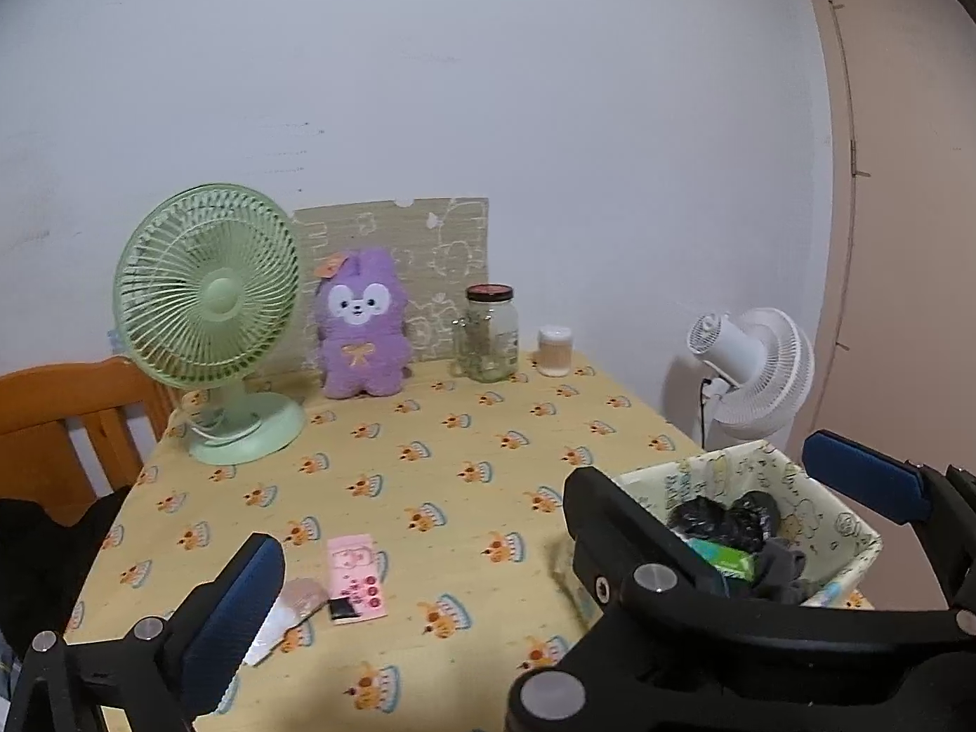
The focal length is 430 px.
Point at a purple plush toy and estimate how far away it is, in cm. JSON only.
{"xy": [359, 304], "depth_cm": 60.3}
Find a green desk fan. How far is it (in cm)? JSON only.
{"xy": [208, 276], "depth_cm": 35.2}
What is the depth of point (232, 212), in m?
0.354
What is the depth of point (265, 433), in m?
0.518
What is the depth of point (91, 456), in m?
0.627
